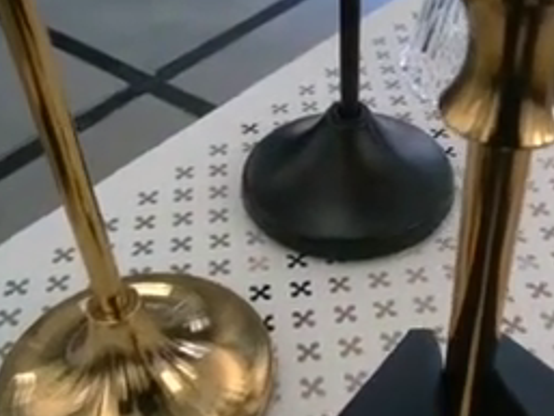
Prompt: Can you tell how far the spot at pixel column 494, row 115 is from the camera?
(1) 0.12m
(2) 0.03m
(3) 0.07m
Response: (3) 0.07m

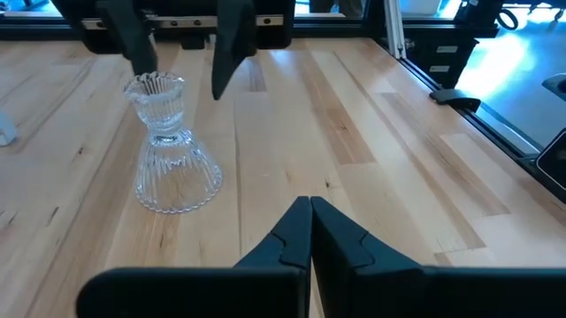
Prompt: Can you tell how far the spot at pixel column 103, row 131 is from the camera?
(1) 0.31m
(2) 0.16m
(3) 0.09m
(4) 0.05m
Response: (1) 0.31m

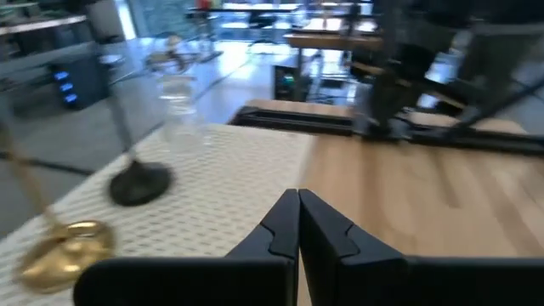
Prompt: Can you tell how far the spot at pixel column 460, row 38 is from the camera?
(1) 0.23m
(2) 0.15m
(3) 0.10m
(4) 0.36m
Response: (4) 0.36m

